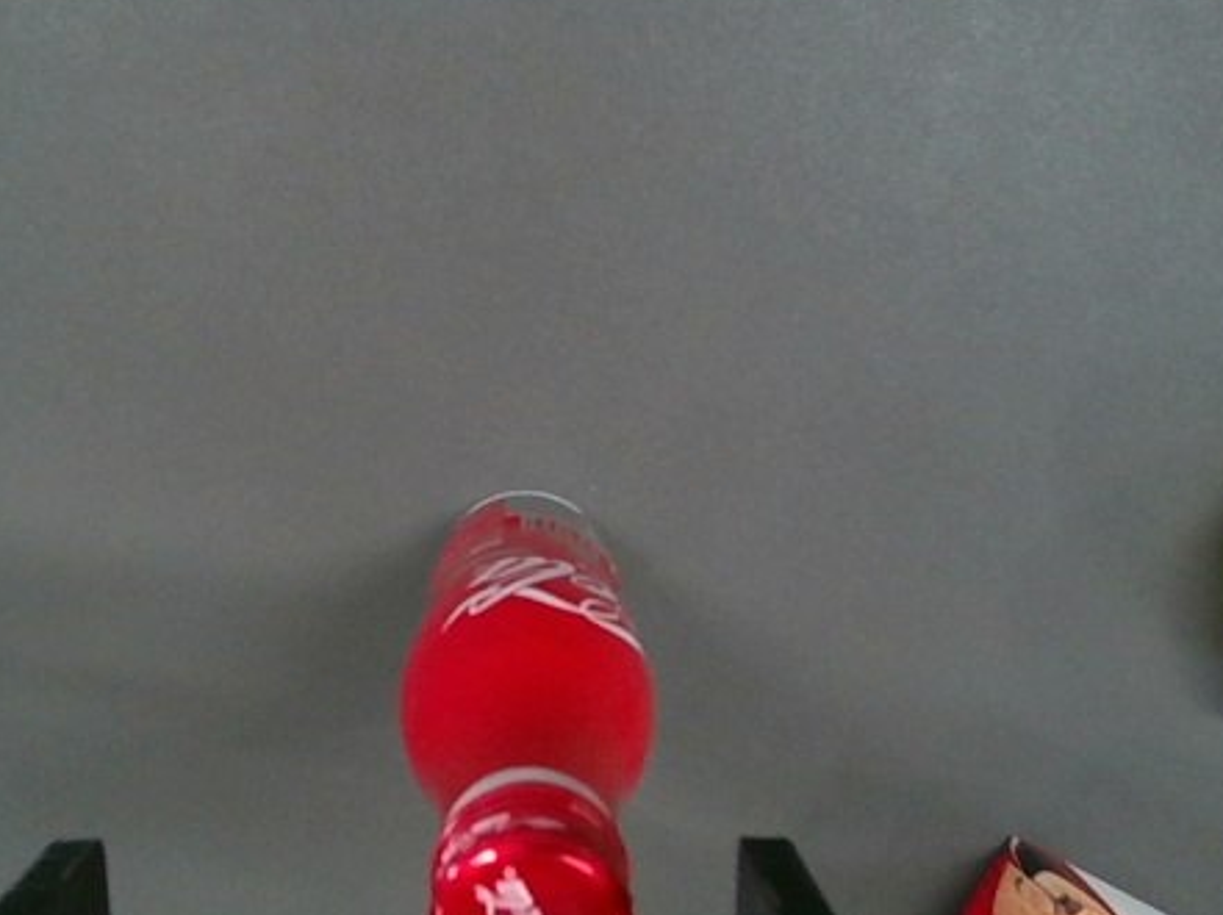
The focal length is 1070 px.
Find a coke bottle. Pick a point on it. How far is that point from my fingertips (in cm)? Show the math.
Where the fingertips would meet: at (412, 859), depth ≈ 15.5 cm
Coke bottle: at (531, 713), depth ≈ 18.7 cm
Forward = object depth - fingertip depth = 18.7 - 15.5 = 3.2 cm
Right of the fingertips ≈ 1.9 cm
Down from the fingertips ≈ -1.4 cm
Total distance = √(forward² + right² + down²) = √(3.2² + 1.9² + (-1.4)²) = 4.0 cm
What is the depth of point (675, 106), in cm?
30.0
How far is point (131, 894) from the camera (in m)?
0.343
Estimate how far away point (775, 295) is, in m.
0.309
